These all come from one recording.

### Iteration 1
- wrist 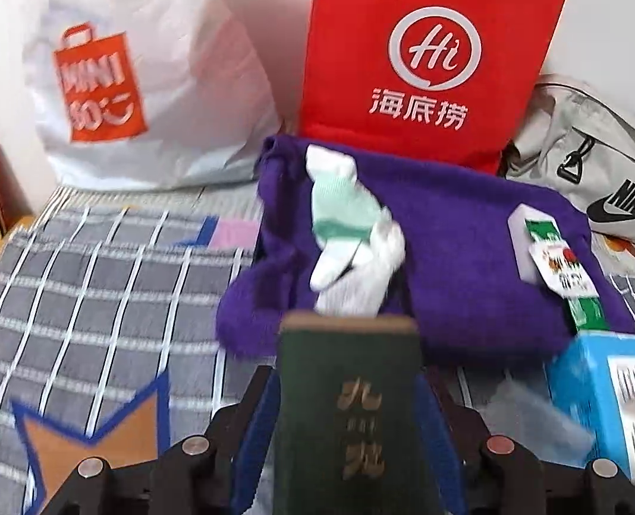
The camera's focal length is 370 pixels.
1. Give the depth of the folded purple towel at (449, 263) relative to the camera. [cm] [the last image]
31.2 cm

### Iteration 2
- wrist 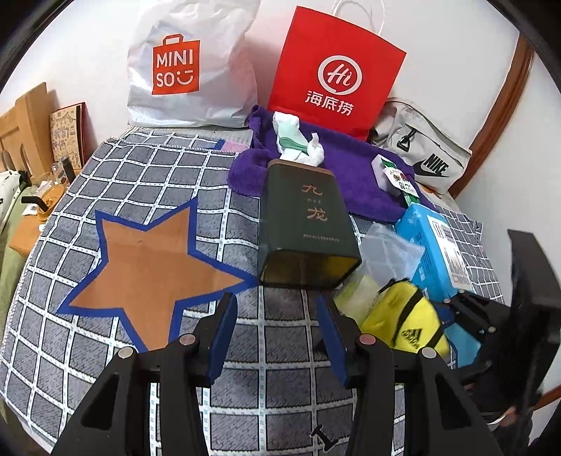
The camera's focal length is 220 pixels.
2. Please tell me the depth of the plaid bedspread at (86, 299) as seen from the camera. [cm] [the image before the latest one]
24.7 cm
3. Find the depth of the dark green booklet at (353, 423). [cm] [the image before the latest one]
15.4 cm
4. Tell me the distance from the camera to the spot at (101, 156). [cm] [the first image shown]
28.0 cm
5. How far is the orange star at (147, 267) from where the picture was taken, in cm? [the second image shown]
17.4 cm
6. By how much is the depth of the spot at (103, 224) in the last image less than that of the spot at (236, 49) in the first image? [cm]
8.1 cm
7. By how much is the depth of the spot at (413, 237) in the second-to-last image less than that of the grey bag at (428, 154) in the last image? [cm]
6.9 cm
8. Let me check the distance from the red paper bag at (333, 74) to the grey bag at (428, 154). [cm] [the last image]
29.7 cm
